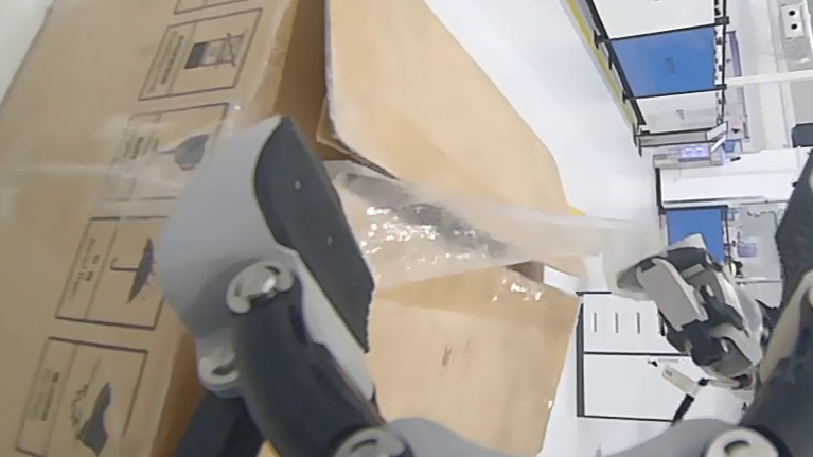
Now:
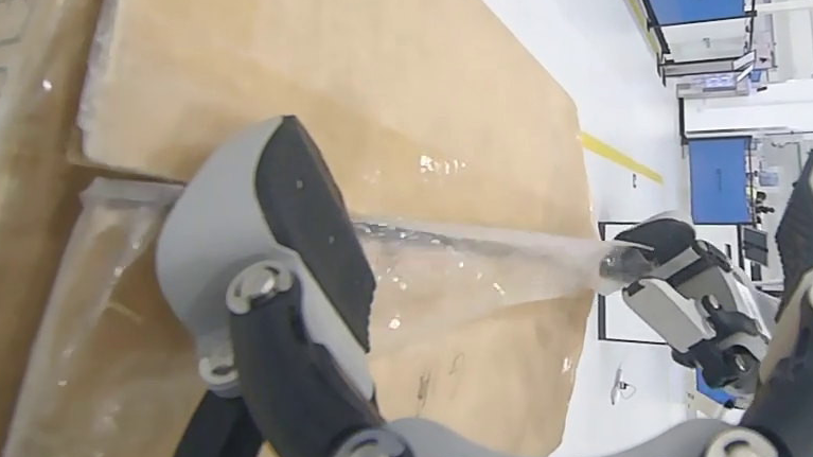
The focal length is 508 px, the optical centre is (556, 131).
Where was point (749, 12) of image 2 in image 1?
[720, 85]
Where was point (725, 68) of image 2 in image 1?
[699, 139]
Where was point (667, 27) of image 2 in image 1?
[642, 99]
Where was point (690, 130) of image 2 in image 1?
[667, 200]
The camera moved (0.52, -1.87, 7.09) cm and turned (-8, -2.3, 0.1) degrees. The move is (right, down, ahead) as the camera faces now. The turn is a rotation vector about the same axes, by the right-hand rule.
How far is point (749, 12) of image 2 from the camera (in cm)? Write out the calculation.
Match in image 1: (720, 85)
Lens distortion: small
With the camera's turn undone = (720, 85) rotated by (8, 2.3, -0.1) degrees = (747, 11)
Parallax in x = 747 - 749 = -2 px, too small to triangulate
Depth: about 438.3 cm
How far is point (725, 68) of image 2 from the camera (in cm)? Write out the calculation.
Match in image 1: (699, 139)
Lens distortion: small
With the camera's turn undone = (699, 139) rotated by (8, 2.3, -0.1) degrees = (722, 67)
Parallax in x = 722 - 725 = -3 px, too small to triangulate
Depth: about 518.2 cm
